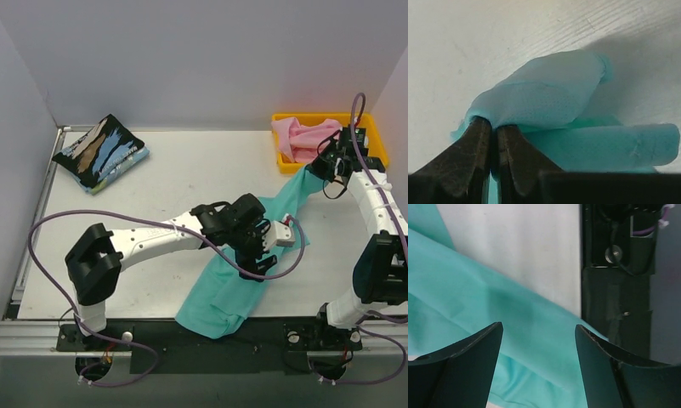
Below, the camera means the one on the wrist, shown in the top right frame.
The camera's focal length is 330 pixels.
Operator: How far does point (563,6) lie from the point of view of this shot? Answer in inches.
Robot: Somewhere near 11.7 in.
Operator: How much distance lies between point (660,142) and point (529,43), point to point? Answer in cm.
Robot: Around 19.3 cm.
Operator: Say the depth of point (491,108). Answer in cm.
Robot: 13.4 cm from the camera.
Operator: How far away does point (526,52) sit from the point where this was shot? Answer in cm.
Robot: Maybe 32.3 cm.
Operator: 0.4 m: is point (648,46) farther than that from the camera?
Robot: no
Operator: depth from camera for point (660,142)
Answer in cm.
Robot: That's 15.4 cm.
